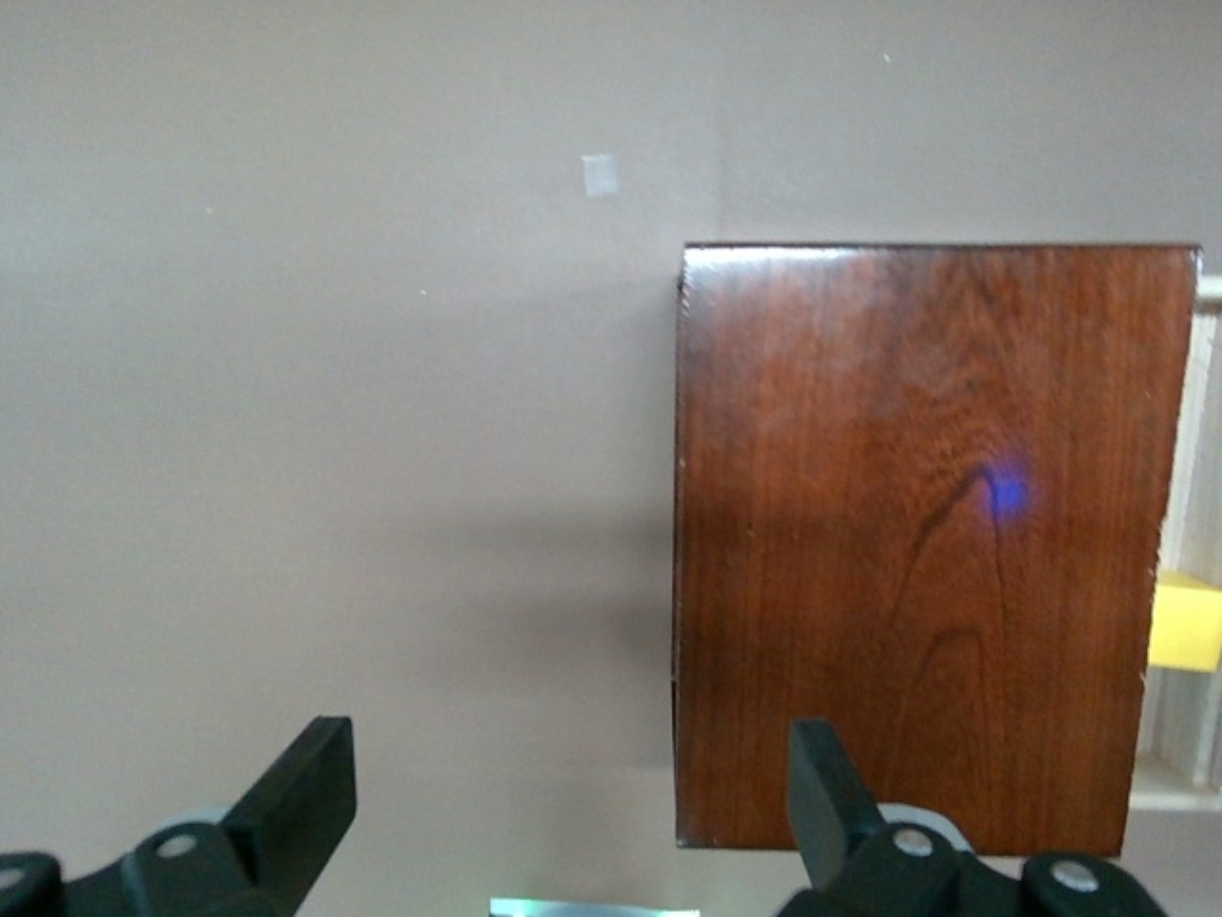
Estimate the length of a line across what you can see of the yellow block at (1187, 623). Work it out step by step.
True size ≈ 5.5 cm
Endpoints: (1183, 667), (1192, 578)
Size in pixels = √((1192 − 1183)² + (667 − 578)²) = 89 px
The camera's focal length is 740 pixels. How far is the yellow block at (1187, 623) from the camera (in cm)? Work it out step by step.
Depth = focal length × true size ÷ size in pixels = 740 × 5.5 ÷ 89 = 45.7 cm
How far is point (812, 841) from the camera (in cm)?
12.9
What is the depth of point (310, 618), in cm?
64.1
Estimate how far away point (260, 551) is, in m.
0.63
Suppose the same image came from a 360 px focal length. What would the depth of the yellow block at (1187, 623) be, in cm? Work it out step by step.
Depth = focal length × true size ÷ size in pixels = 360 × 5.5 ÷ 89 = 22.2 cm
